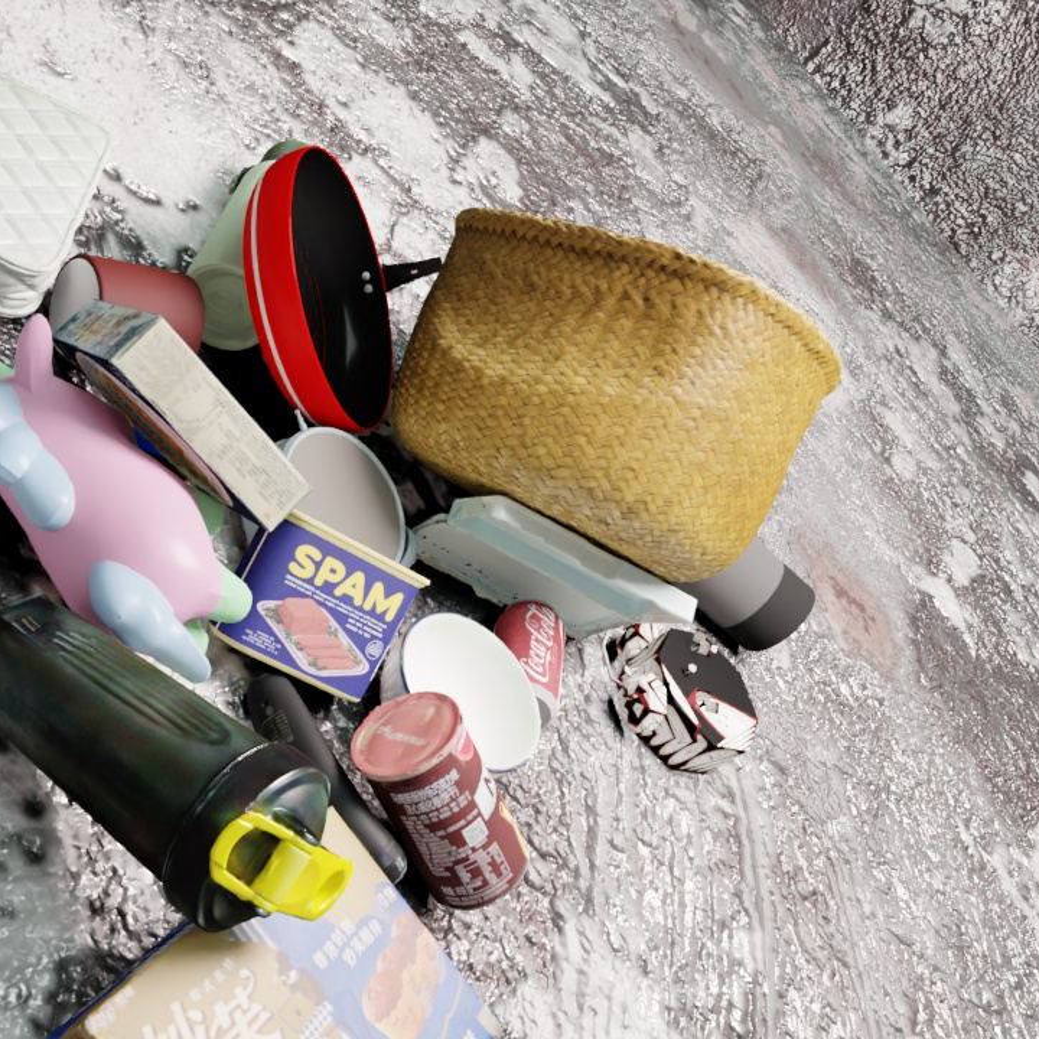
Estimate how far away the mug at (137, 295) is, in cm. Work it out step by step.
Edges: (50, 290), (204, 312)
Physical size across the view ≈ 10.8 cm
Apparent size = sqrt((204 - 50)^2 + (312 - 290)^2) = 156 px
Focal length ≈ 1320 px
Distance = focal length * physical size / apparent size = 1320 * 10.8 / 156 = 91.4 cm
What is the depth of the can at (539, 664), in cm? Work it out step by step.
Edges: (505, 607), (558, 712)
Physical size across the view ≈ 8.7 cm
Apparent size = sqrt((558 - 505)^2 + (712 - 607)^2) = 118 px
Distance = focal length * physical size / apparent size = 1320 * 8.7 / 118 = 97.3 cm
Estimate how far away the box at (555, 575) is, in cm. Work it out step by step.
Edges: (453, 503), (689, 627)
Physical size across the view ≈ 20.0 cm
Apparent size = sqrt((689 - 453)^2 + (627 - 503)^2) = 267 px
Distance = focal length * physical size / apparent size = 1320 * 20.0 / 267 = 98.9 cm
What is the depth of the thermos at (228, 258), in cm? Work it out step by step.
Edges: (276, 143), (227, 350)
Physical size across the view ≈ 17.1 cm
Apparent size = sqrt((276 - 227)^2 + (350 - 143)^2) = 213 px
Distance = focal length * physical size / apparent size = 1320 * 17.1 / 213 = 106.0 cm
